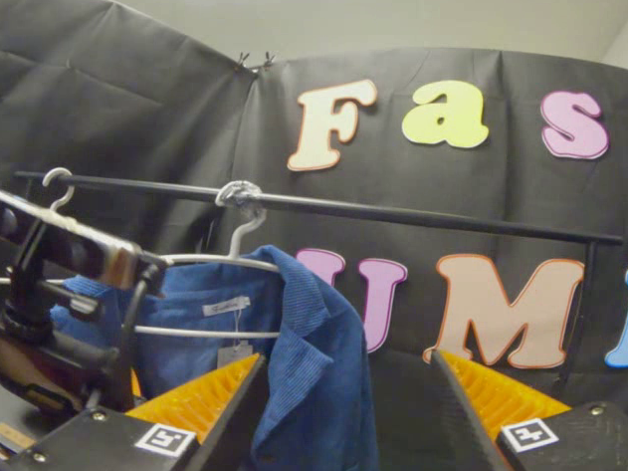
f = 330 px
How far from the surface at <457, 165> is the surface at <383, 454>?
around 882 mm
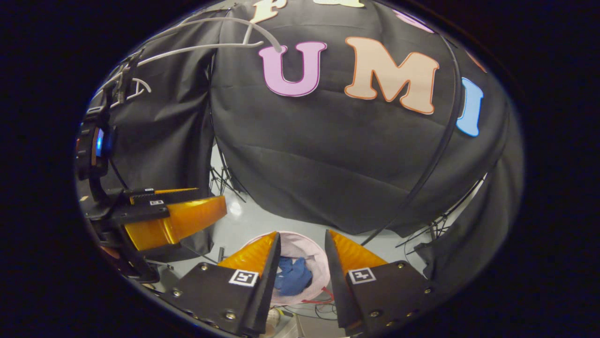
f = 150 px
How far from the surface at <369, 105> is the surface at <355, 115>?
around 71 mm
